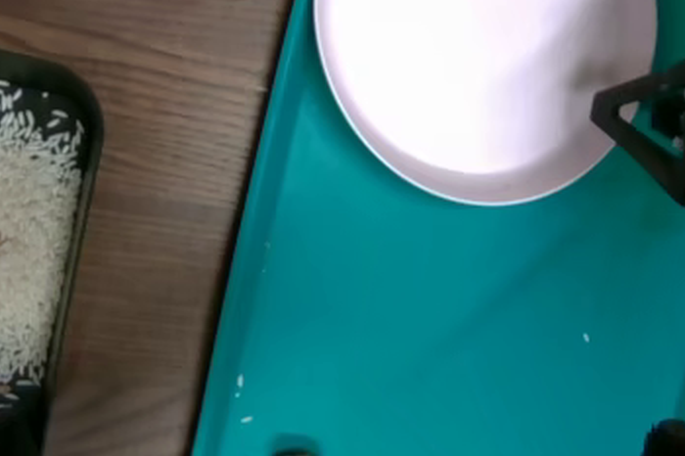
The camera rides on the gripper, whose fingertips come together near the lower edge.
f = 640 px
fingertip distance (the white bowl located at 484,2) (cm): 28.2
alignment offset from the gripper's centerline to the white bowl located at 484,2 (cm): right 7.4; up 2.9
